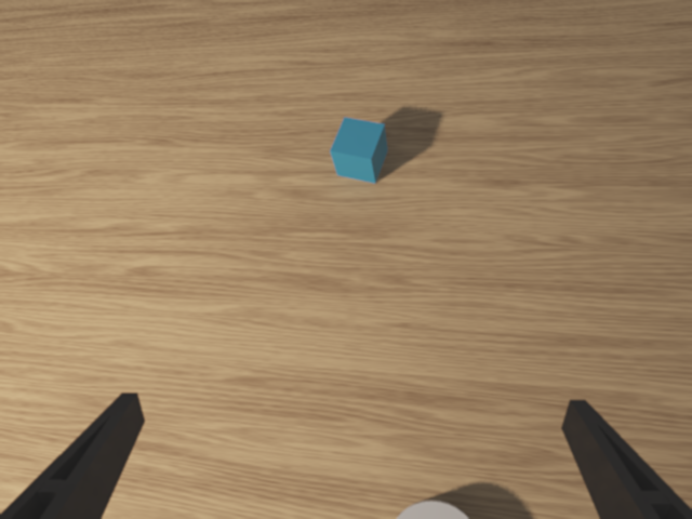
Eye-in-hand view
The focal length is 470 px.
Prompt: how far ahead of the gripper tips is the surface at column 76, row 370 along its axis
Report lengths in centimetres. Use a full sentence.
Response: Only counting the approach direction, the surface at column 76, row 370 is forward of the fingertip plane by 16.6 cm.

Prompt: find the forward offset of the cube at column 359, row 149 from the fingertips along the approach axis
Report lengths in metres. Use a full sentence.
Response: The forward distance from the fingertips along the approach axis to the cube at column 359, row 149 is 0.239 m.

